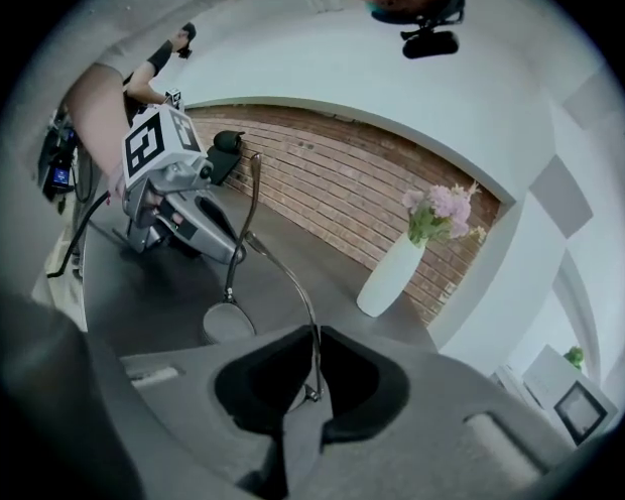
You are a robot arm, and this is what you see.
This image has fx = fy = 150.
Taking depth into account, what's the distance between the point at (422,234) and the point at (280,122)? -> Close to 45.2 inches.
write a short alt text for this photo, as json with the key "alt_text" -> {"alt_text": "fisheye view from a gripper holding a pair of glasses over a dark table, with a second gripper nearby and a vase in front of a brick wall"}
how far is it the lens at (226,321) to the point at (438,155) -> Close to 39.9 inches.
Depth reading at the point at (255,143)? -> 37.5 inches, roughly.
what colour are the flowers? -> the flowers are mostly light pink.
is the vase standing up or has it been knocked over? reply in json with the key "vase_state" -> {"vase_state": "standing up"}
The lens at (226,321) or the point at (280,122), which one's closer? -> The lens at (226,321), I think.
